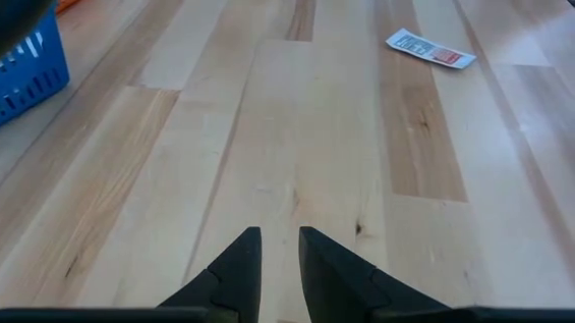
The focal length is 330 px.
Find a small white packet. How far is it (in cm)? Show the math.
Position in the image: (404, 41)
Edges: (392, 35), (468, 65)
Apparent size = sqrt((468 - 392)^2 + (65 - 35)^2) = 82 px
True size ≈ 6.5 cm
Distance from the camera = focal length * true size / apparent size = 330 * 6.5 / 82 = 26.2 cm
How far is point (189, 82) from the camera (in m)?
0.251
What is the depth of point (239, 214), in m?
0.174
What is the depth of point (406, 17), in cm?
30.6
